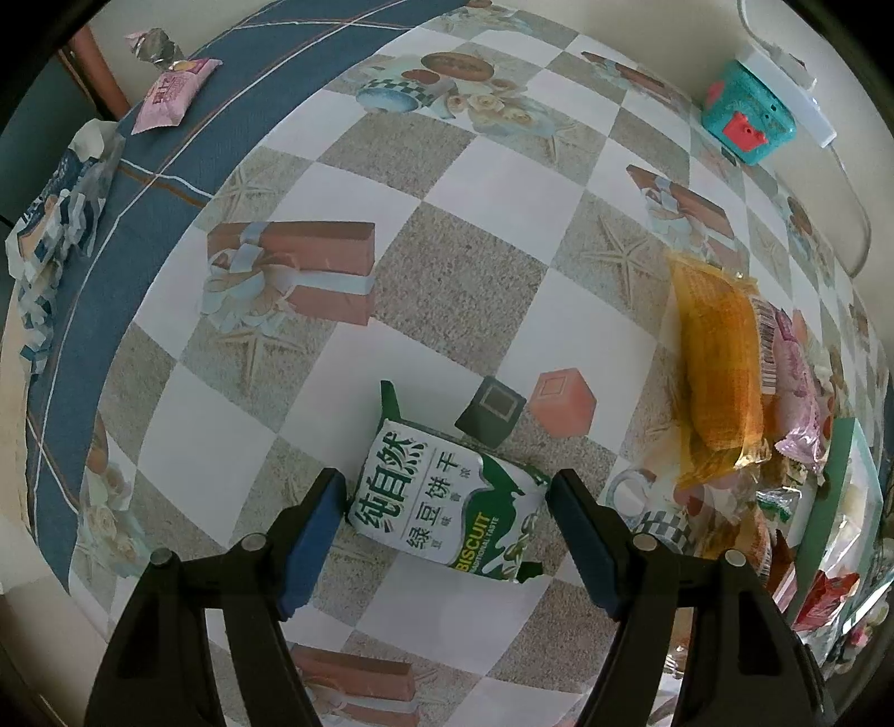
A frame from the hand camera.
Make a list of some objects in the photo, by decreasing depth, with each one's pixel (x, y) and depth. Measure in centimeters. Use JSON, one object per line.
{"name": "pink cube", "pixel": [562, 401], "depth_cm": 13.9}
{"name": "dark green cube", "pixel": [495, 409], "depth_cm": 13.6}
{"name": "orange snack packet", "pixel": [727, 330], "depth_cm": 11.2}

